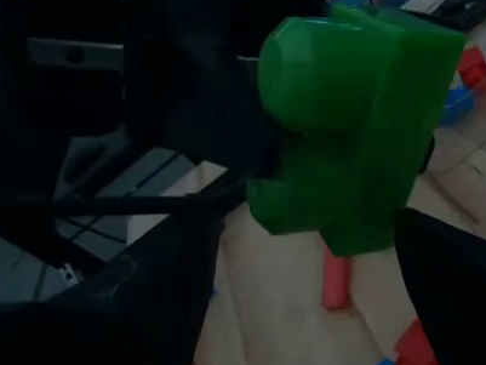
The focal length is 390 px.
Query: Should the operator aim the camera further left or right to frame the red block at 472,66 in the middle?
1: left
2: right
Result: 2: right
Query: Would the green block at 356,67 take up less of the picture if it were relocated to the red block at 472,66's position?
1: yes
2: no
Result: 1: yes
Query: In image pixel coordinates, with x growing rightward, does the green block at 356,67 have a smaller x value than the red block at 472,66?
1: yes
2: no
Result: 1: yes
Query: If only the left half of the picture were kept, would the green block at 356,67 be cropped out?
1: no
2: yes
Result: 2: yes
